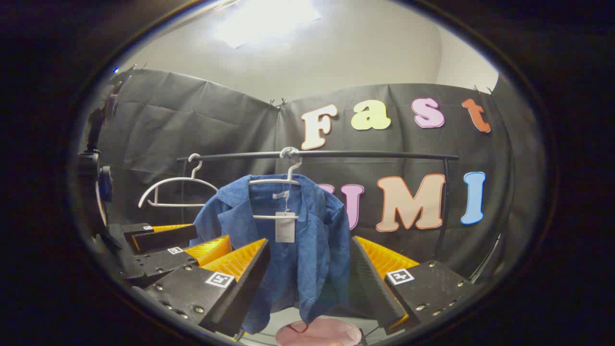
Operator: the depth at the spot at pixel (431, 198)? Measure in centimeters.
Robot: 54.5 centimeters
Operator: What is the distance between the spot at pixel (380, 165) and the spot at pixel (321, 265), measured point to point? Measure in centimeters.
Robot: 60.7 centimeters
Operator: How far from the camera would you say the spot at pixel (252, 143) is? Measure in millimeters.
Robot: 969 millimeters
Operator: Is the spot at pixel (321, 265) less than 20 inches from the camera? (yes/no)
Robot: Yes
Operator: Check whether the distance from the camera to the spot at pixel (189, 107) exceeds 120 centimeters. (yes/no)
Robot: No
